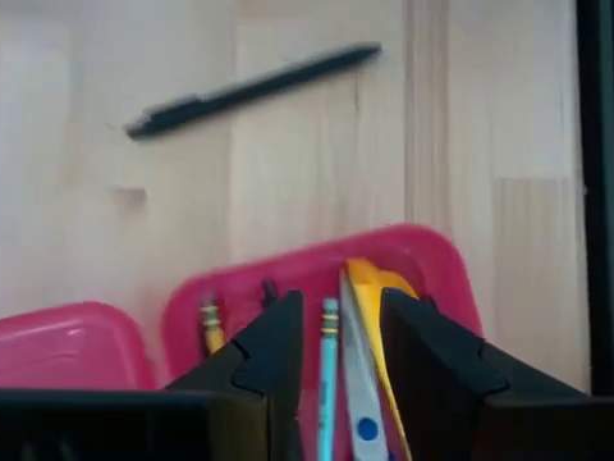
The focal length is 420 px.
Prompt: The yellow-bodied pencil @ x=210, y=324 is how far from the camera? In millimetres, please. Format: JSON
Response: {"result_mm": 201}

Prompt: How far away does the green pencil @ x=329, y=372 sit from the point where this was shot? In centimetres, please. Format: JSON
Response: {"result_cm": 19.9}

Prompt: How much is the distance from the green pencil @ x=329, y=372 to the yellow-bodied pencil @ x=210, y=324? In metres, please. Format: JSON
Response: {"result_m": 0.062}

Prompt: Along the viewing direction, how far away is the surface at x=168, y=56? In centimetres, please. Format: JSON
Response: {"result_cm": 23.3}

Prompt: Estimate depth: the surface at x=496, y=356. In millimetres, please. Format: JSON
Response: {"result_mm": 68}

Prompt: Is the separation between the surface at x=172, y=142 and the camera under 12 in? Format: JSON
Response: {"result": true}

